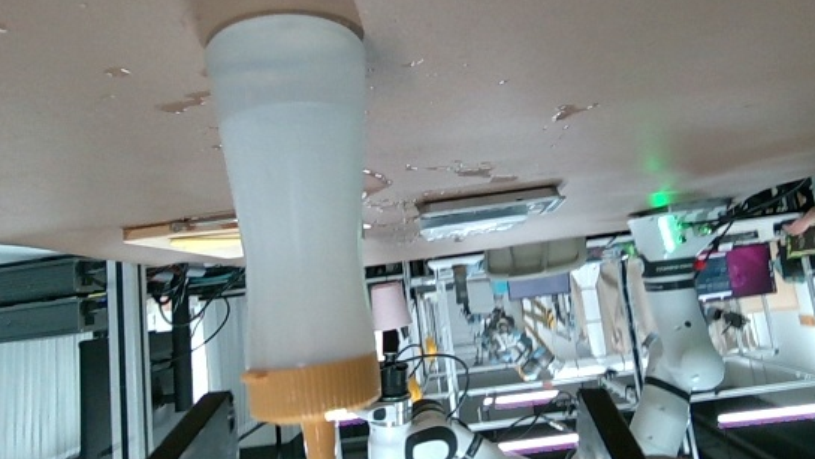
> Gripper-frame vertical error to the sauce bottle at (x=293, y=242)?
Up: 2.9 centimeters.
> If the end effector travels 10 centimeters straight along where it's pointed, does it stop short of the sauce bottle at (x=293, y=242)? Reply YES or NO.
NO.
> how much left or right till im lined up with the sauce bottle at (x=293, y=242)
Left: 4.8 centimeters.
